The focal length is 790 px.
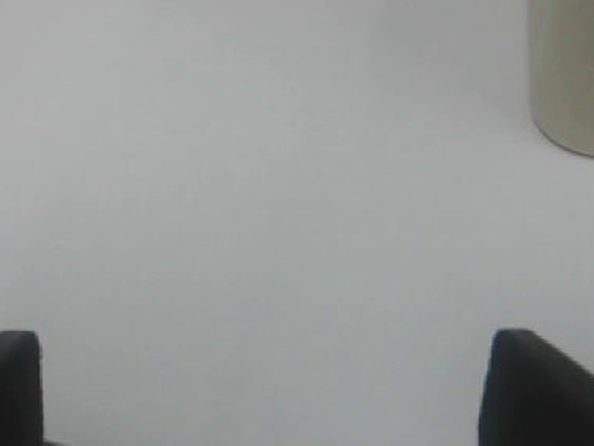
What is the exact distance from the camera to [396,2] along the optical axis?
0.485m

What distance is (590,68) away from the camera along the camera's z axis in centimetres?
36.1

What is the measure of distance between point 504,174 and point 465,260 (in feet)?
0.191

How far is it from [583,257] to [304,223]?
13.5 cm

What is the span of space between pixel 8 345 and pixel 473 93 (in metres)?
0.375

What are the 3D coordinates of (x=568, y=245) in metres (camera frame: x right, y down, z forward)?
(0.131, 0.010, 0.392)

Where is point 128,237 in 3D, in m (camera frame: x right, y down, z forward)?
(-0.085, 0.007, 0.395)

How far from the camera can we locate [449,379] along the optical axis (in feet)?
1.165

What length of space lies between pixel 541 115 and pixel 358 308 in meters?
0.145

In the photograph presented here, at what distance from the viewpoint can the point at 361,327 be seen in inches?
14.50

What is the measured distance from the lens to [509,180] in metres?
0.413

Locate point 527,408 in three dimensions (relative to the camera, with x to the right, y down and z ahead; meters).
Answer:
(0.030, 0.024, 0.107)

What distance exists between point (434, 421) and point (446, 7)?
0.849ft

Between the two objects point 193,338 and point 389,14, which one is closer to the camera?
point 193,338

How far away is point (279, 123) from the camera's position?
17.09 inches

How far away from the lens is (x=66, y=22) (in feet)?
1.566

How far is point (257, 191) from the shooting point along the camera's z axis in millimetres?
409

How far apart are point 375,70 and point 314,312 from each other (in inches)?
6.27

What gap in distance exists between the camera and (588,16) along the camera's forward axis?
337mm

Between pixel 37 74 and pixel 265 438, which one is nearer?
pixel 265 438
